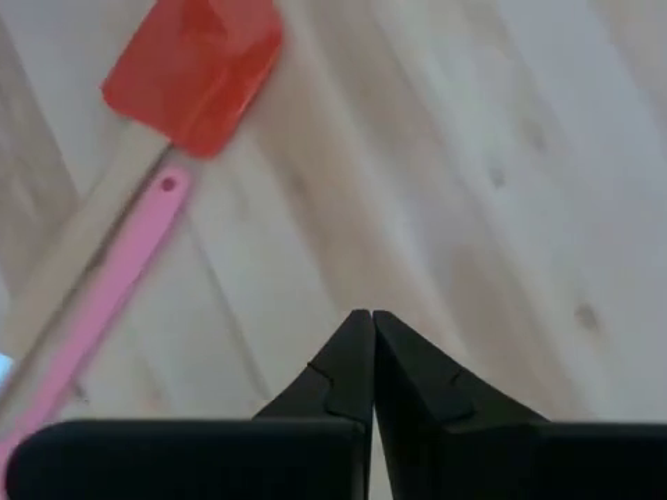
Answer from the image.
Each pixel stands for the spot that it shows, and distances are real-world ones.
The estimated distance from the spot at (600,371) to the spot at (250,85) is 8.1 inches.
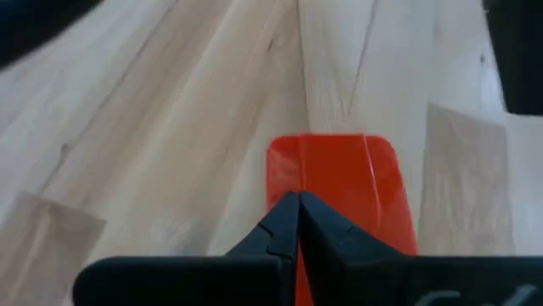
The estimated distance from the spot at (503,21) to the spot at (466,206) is 3.5 inches.
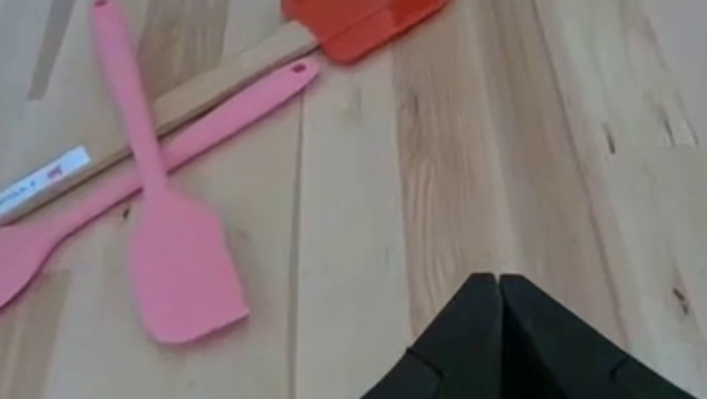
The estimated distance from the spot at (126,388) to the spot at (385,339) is 3.8 inches.
